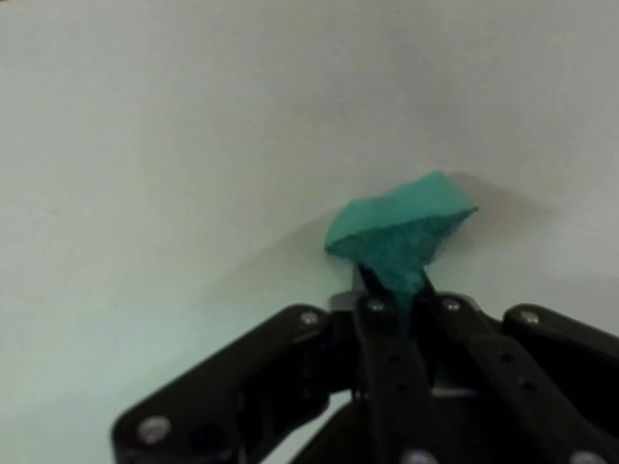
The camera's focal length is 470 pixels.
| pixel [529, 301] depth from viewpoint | 189 mm. |
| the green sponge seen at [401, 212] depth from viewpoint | 147 mm. |
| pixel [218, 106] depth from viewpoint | 156 mm. |
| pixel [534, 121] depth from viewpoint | 172 mm. |
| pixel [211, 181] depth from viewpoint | 162 mm. |
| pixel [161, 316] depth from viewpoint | 171 mm. |
